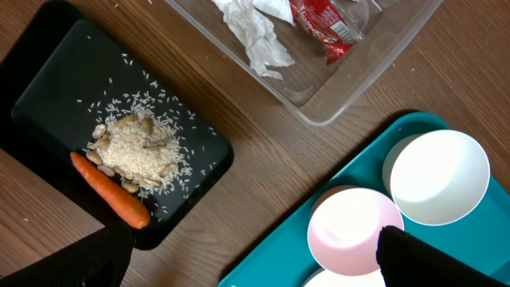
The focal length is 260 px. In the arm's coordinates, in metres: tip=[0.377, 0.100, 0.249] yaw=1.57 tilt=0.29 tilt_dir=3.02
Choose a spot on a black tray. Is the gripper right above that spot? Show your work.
Black tray: pixel (62, 60)
Where the gripper would land: (248, 137)
Gap right in the picture ≈ -0.231 m
Gap up in the picture ≈ 0.095 m
Picture right, in the arm's axes = (cos(yaw), sin(yaw)) = (cos(1.57), sin(1.57)) = (0.001, 1.000)
Picture up, in the arm's axes = (-sin(yaw), cos(yaw)) = (-1.000, 0.001)
Move = gap right × picture right + gap up × picture up = -0.231 × (0.001, 1.000) + 0.095 × (-1.000, 0.001) = (-0.095, -0.231) m
Goal = tip + move = (0.377, 0.100) + (-0.095, -0.231) = (0.282, -0.131) m
Length of the move = √((-0.095)² + (-0.231)²) = 0.250 m
Lined up (within 0.02 m)? 0.250 ≥ 0.02, so no
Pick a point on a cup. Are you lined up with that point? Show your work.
Cup: pixel (436, 167)
Where the gripper would land: (248, 137)
Gap right in the picture ≈ 0.246 m
Gap up in the picture ≈ -0.035 m
Picture right, in the arm's axes = (cos(yaw), sin(yaw)) = (cos(1.57), sin(1.57)) = (0.001, 1.000)
Picture up, in the arm's axes = (-sin(yaw), cos(yaw)) = (-1.000, 0.001)
Move = gap right × picture right + gap up × picture up = 0.246 × (0.001, 1.000) + (-0.035) × (-1.000, 0.001) = (0.035, 0.246) m
Goal = tip + move = (0.377, 0.100) + (0.035, 0.246) = (0.412, 0.346) m
Length of the move = √(0.035² + 0.246²) = 0.248 m
Lined up (within 0.02 m)? 0.248 ≥ 0.02, so no
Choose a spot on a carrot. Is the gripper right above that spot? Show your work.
Carrot: pixel (130, 208)
Where the gripper would land: (248, 137)
Gap right in the picture ≈ -0.151 m
Gap up in the picture ≈ -0.088 m
Picture right, in the arm's axes = (cos(yaw), sin(yaw)) = (cos(1.57), sin(1.57)) = (0.001, 1.000)
Picture up, in the arm's axes = (-sin(yaw), cos(yaw)) = (-1.000, 0.001)
Move = gap right × picture right + gap up × picture up = -0.151 × (0.001, 1.000) + (-0.088) × (-1.000, 0.001) = (0.088, -0.151) m
Goal = tip + move = (0.377, 0.100) + (0.088, -0.151) = (0.465, -0.051) m
Length of the move = √(0.088² + (-0.151)²) = 0.175 m
Lined up (within 0.02 m)? 0.175 ≥ 0.02, so no
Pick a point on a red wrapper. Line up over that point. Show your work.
Red wrapper: pixel (315, 13)
Where the gripper would land: (248, 137)
Gap right in the picture ≈ 0.077 m
Gap up in the picture ≈ 0.150 m
Picture right, in the arm's axes = (cos(yaw), sin(yaw)) = (cos(1.57), sin(1.57)) = (0.001, 1.000)
Picture up, in the arm's axes = (-sin(yaw), cos(yaw)) = (-1.000, 0.001)
Move = gap right × picture right + gap up × picture up = 0.077 × (0.001, 1.000) + 0.150 × (-1.000, 0.001) = (-0.150, 0.077) m
Goal = tip + move = (0.377, 0.100) + (-0.150, 0.077) = (0.227, 0.177) m
Length of the move = √((-0.150)² + 0.077²) = 0.169 m
Lined up before moving (within 0.02 m)? 0.169 ≥ 0.02, so no
